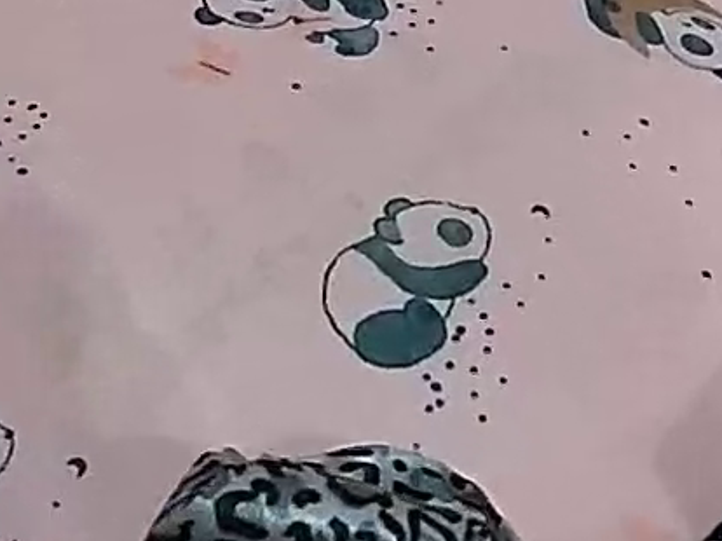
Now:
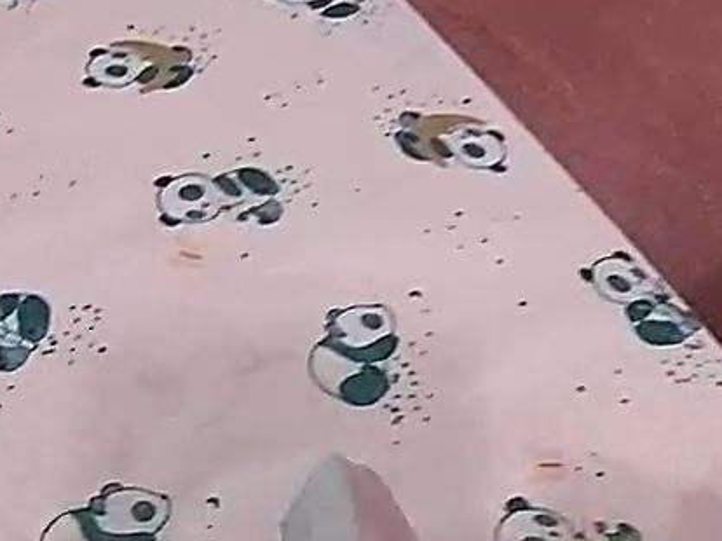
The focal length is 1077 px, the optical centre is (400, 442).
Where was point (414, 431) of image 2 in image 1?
out of view
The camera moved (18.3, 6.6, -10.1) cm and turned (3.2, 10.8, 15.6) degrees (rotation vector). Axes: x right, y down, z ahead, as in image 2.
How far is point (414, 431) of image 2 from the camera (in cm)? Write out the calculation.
Match in image 1: out of view, so can't triangulate
Depth by eye: about 25.1 cm
